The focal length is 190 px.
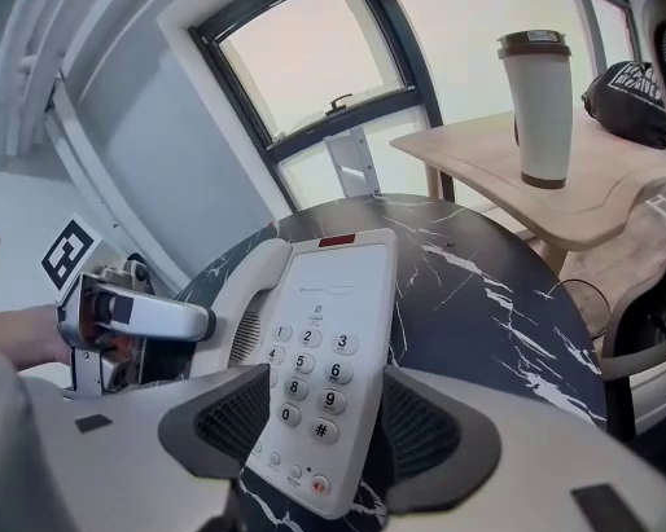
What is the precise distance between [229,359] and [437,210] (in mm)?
331

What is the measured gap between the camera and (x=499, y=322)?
13.3cm

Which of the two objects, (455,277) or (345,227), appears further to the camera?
(345,227)

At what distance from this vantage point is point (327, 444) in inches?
3.56

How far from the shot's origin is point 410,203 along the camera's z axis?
12.96 inches

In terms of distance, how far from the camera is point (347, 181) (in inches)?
25.89

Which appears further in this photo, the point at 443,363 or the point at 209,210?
the point at 209,210

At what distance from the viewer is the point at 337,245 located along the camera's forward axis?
175 mm

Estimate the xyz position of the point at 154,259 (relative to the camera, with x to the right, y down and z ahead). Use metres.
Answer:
(-0.957, -0.044, 0.831)

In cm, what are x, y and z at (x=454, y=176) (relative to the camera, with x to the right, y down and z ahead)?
(21.9, -16.3, 31.0)

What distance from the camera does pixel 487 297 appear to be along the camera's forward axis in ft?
0.505

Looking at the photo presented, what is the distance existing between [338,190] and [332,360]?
1.136 meters

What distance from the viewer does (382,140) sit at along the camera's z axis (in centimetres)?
95.2

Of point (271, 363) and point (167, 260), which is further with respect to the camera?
point (167, 260)

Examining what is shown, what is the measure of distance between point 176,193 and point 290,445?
1.145m

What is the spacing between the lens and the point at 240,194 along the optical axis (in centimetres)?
82.7

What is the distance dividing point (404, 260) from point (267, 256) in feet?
0.516
